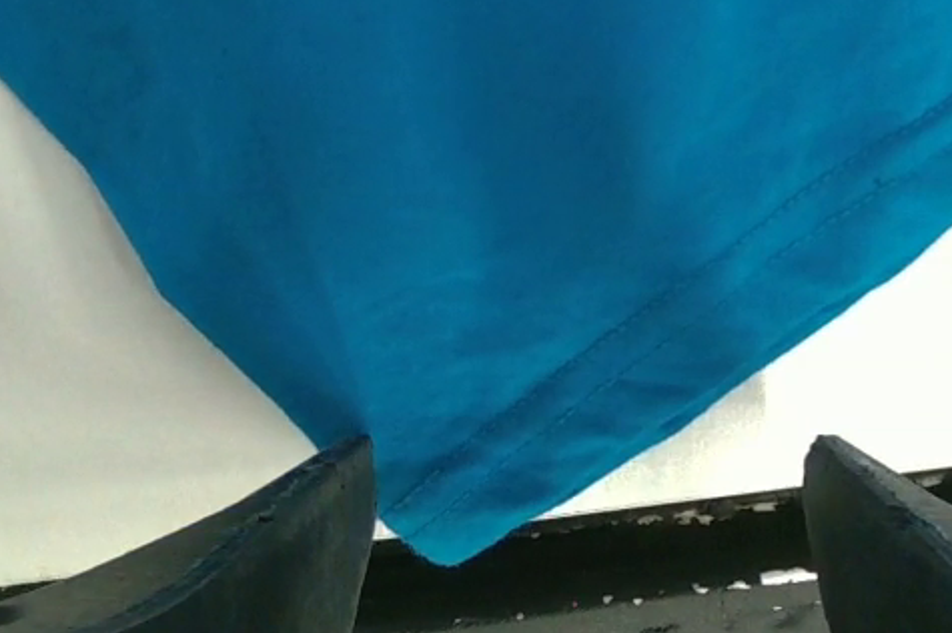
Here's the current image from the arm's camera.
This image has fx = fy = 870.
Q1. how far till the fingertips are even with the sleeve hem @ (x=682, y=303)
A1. 22mm

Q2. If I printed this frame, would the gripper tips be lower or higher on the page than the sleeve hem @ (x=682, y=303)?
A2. lower

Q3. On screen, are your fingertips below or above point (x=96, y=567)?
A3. above

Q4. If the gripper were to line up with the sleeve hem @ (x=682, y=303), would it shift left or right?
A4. right

